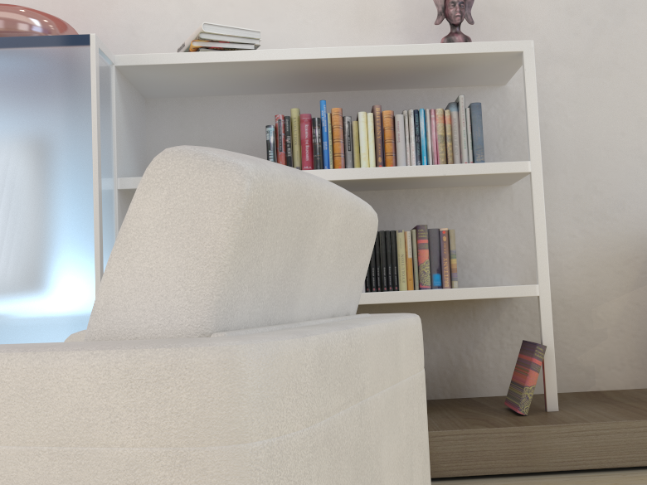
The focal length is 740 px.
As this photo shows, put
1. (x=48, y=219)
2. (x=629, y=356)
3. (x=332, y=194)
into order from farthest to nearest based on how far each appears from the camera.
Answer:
(x=629, y=356) > (x=48, y=219) > (x=332, y=194)

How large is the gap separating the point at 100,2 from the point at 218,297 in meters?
2.69

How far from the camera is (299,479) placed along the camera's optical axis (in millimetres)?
874

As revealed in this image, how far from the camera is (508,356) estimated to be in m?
3.13

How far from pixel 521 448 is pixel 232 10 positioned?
217 cm

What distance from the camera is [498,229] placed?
3.17 meters

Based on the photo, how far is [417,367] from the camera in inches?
56.7

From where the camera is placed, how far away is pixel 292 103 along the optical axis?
3.22 m

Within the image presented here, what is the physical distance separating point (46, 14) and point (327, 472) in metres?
2.39

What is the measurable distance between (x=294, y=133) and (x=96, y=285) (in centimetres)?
92

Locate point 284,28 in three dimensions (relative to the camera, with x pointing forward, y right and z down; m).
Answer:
(3.24, -0.17, -0.94)

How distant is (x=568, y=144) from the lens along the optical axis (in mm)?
3195

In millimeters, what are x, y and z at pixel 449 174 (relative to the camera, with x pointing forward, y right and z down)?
(2729, 470, -254)

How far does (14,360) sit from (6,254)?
1753mm

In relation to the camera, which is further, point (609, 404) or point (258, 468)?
point (609, 404)

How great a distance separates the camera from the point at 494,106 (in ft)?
10.5

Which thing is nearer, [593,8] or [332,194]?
[332,194]

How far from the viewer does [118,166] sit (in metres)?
2.76

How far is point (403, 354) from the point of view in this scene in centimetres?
134

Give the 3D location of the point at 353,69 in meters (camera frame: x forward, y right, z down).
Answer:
(2.91, 0.12, -0.69)

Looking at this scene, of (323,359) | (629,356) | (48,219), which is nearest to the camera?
(323,359)

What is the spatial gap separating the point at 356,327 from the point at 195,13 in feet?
8.20

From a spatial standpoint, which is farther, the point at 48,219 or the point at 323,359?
the point at 48,219
